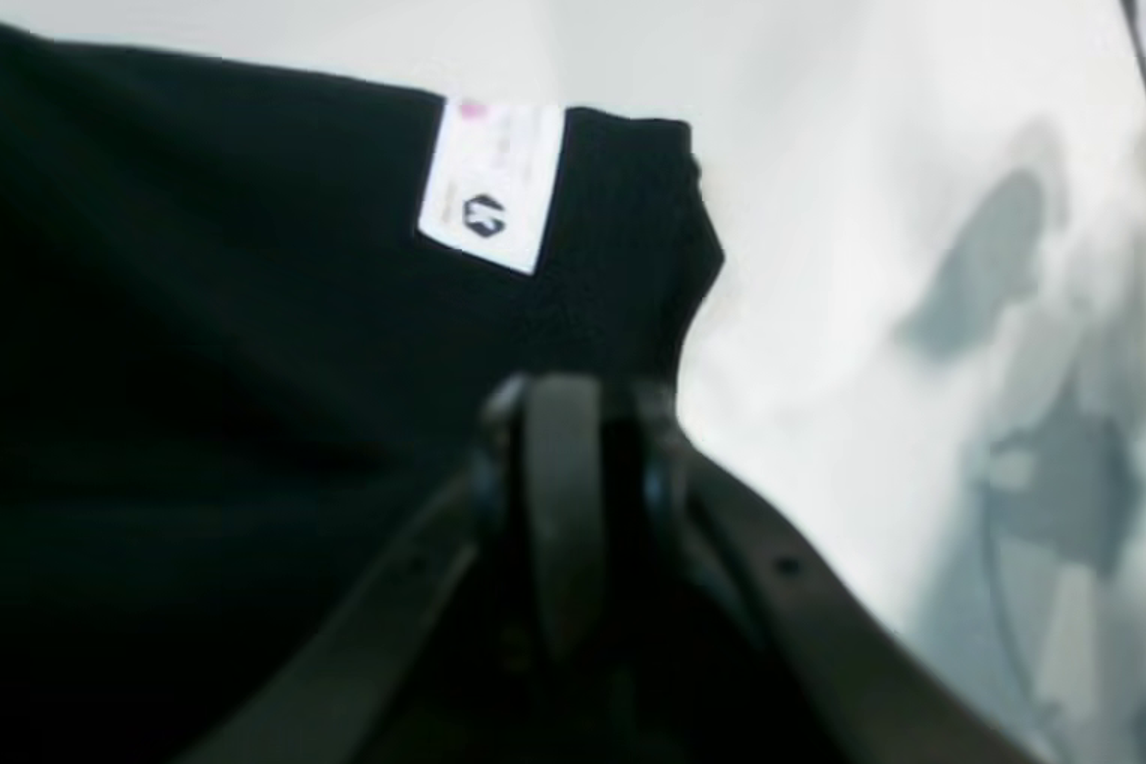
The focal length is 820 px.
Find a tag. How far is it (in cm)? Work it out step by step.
Position in the image: (495, 150)
Endpoints: (431, 167), (553, 192)
Apparent size = √((553 − 431)² + (192 − 167)²) = 125 px
Actual size ≈ 3.4 cm
Distance = focal length × actual size / apparent size = 820 × 3.4 / 125 = 22.3 cm
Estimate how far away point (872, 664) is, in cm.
6.9
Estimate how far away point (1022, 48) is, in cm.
32.6
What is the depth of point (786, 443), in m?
0.248
